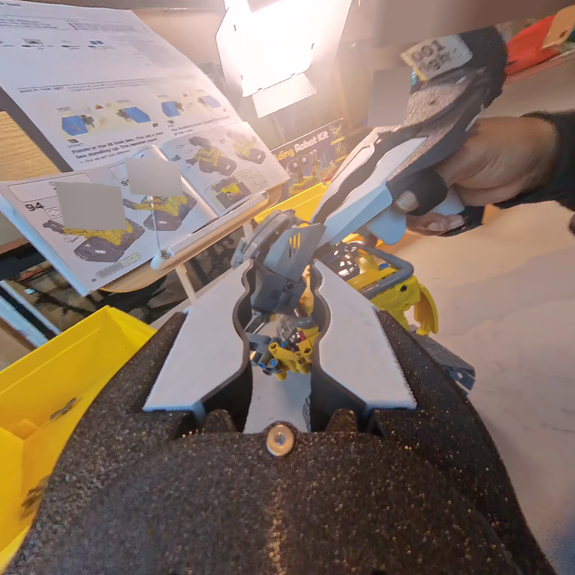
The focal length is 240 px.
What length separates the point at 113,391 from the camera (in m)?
0.065

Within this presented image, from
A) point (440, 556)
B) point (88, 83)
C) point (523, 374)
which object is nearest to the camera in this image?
point (440, 556)

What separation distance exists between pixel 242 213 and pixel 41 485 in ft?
1.325

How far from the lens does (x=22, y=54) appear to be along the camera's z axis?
30.3 cm

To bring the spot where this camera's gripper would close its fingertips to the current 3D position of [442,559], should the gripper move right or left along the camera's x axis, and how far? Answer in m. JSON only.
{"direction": "right", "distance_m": 0.024}

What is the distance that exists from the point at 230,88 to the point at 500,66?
57.6cm

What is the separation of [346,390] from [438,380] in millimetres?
27

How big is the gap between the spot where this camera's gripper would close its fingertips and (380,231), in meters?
0.085

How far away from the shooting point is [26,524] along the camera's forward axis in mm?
243

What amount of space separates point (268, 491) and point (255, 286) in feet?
0.323

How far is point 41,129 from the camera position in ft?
0.900

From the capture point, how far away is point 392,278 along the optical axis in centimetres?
16.3

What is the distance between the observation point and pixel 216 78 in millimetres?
2925

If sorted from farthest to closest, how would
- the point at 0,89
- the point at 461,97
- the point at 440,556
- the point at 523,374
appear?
the point at 0,89
the point at 523,374
the point at 461,97
the point at 440,556

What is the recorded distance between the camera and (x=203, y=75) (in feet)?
1.396

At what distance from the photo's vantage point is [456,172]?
16.9cm

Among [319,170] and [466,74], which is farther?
[319,170]

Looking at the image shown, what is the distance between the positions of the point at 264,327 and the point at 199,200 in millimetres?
204

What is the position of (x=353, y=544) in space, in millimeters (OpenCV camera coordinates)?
(11, 42, 39)

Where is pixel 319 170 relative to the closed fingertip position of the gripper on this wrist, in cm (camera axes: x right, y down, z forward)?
(9.4, -32.5, 55.0)

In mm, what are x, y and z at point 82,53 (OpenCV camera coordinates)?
(-290, -332, 342)

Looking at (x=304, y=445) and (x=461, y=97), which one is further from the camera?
(x=461, y=97)

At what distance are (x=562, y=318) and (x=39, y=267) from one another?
516.1cm

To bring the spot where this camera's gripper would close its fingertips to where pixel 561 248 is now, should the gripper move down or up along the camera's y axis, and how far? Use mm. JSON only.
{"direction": "up", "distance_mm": 31}

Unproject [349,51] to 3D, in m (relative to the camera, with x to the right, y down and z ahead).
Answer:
(0.159, -0.610, 0.622)

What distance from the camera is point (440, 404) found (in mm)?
63

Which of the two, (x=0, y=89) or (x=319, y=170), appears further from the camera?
(x=319, y=170)
